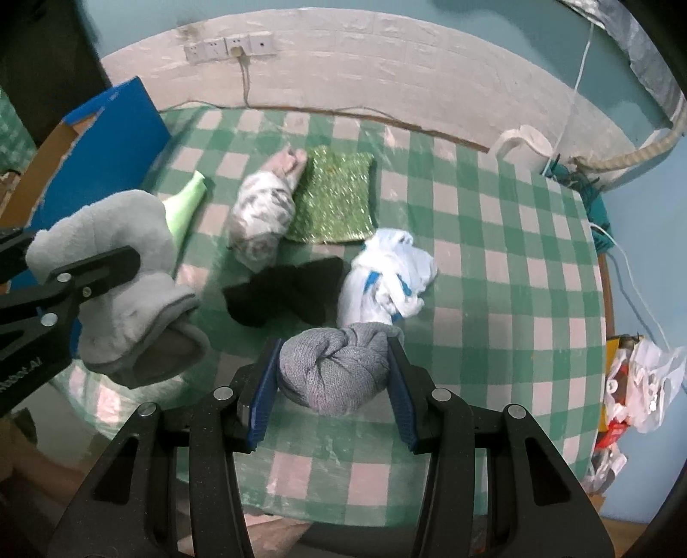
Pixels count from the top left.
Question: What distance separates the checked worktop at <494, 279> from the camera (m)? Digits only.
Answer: 0.235

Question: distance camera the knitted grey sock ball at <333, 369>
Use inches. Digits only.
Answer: 3.8

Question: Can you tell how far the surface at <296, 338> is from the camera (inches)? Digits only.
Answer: 4.2

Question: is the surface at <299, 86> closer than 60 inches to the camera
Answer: yes

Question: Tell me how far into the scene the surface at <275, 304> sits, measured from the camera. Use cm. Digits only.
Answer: 18.8

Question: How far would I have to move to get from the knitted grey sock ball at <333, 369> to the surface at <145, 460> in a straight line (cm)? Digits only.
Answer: 7.4

